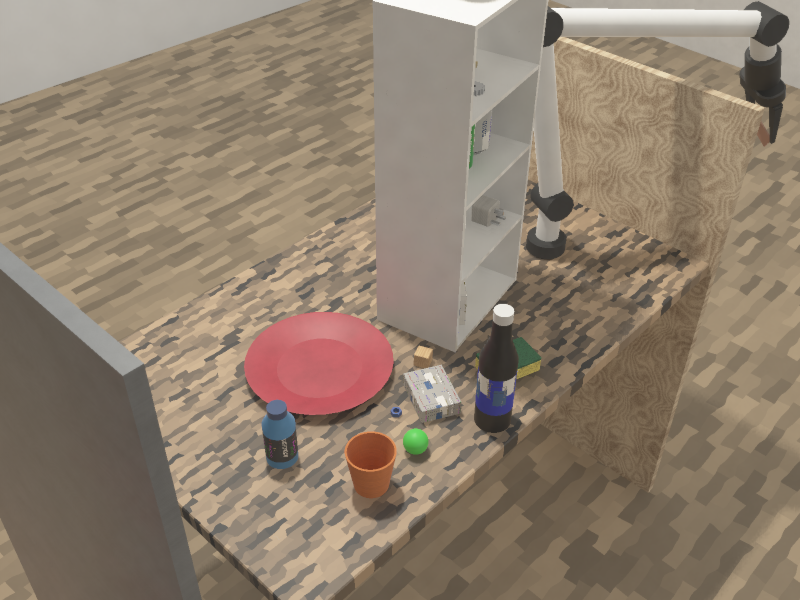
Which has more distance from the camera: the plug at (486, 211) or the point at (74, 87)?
the point at (74, 87)

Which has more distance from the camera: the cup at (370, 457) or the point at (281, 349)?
the point at (281, 349)

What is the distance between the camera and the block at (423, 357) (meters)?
1.52 metres

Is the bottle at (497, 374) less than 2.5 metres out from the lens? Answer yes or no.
yes

